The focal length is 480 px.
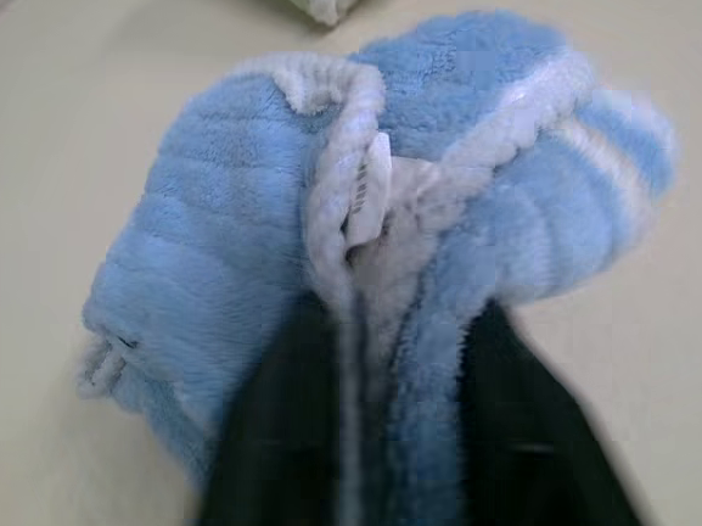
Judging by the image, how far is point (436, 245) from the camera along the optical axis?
0.08 m

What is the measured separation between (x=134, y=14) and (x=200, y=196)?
0.24 metres

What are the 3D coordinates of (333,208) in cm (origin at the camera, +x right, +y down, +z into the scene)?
(-0.3, -1.0, 8.8)

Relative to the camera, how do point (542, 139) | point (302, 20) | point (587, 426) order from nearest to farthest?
1. point (587, 426)
2. point (542, 139)
3. point (302, 20)

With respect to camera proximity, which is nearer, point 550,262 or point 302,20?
point 550,262

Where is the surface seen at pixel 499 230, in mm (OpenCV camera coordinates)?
(24, -5, 80)

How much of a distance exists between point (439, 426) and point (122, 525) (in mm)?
127

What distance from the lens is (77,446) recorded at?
16.0 cm

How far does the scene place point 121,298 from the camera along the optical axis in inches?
4.21

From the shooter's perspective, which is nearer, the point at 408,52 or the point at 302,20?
the point at 408,52

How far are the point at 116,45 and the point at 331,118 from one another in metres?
0.24

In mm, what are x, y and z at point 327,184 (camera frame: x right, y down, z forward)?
(-4, -14, 89)

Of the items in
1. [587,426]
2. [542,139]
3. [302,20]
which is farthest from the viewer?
[302,20]

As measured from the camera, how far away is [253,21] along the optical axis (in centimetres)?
24.0

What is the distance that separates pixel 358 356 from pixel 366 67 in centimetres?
6.6

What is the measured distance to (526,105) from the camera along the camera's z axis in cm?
9.3

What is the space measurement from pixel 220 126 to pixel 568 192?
0.08 metres

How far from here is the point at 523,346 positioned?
6.6 cm

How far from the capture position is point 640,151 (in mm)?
99

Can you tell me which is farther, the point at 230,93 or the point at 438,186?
the point at 230,93

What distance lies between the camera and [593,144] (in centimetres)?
9.5

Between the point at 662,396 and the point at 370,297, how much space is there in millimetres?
82

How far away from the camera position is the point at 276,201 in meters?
0.10
